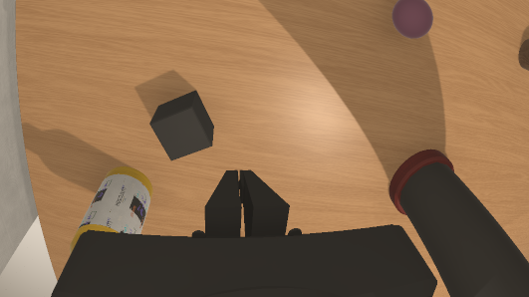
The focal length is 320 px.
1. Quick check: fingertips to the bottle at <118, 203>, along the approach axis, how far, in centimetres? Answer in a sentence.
Projected onto the approach axis, the distance from the fingertips to the bottle at <118, 203> comes to 9.4 cm.
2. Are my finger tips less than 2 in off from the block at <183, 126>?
no
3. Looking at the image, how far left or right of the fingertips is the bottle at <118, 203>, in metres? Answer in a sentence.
For the fingers to line up with the bottle at <118, 203>, the hand should shift 0.106 m left.
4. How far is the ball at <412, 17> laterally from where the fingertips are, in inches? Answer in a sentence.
Centering the tool tip on the ball at <412, 17> calls for a sideways translation of 6.1 in right.
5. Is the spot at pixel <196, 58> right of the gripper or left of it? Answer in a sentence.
With respect to the fingers, the spot at pixel <196, 58> is located on the left.
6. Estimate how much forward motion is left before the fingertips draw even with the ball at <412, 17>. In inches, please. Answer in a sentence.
Measured along the approach axis, the fingertips are short of the ball at <412, 17> by 4.0 in.
